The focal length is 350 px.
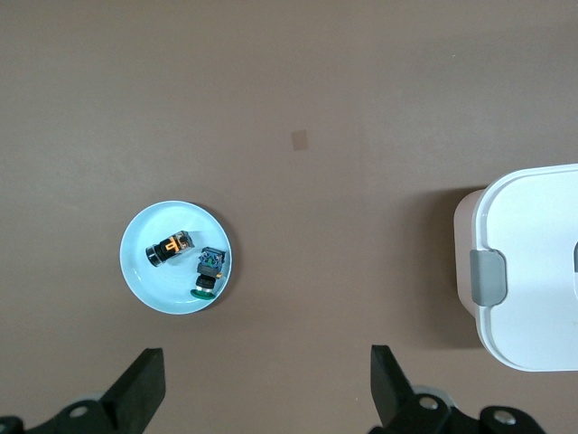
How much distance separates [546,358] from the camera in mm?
399

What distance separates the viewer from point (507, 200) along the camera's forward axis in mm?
390

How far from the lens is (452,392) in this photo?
560 mm

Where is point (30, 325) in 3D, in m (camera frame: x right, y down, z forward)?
(-0.453, 0.180, 0.601)

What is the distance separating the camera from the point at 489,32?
20.28 inches

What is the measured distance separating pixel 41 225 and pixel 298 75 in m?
0.49

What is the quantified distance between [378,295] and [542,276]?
0.740 ft

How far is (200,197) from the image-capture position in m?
0.56

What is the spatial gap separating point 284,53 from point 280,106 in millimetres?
80

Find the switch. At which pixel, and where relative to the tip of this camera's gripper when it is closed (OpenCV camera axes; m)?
[170, 249], offset (-0.176, -0.019, 0.371)

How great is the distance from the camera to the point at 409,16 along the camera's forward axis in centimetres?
52.1

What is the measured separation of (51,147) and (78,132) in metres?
0.05

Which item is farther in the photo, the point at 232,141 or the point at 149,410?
the point at 232,141

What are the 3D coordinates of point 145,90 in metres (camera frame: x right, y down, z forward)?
(-0.233, -0.208, 0.556)

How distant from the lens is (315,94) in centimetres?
53.9

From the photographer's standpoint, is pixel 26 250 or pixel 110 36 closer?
pixel 110 36

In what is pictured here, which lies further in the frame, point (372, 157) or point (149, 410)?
point (372, 157)

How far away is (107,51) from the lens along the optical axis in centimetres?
55.5
